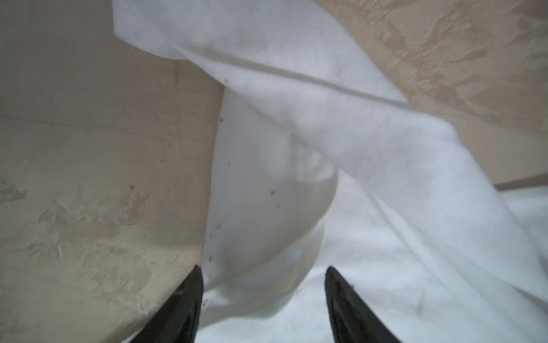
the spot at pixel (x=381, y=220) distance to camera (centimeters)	11.0
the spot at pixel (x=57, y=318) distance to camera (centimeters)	12.5
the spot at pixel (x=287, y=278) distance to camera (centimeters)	11.1
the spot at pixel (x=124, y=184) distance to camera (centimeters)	12.1
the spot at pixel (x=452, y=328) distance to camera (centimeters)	10.8
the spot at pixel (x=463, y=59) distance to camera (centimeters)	10.8
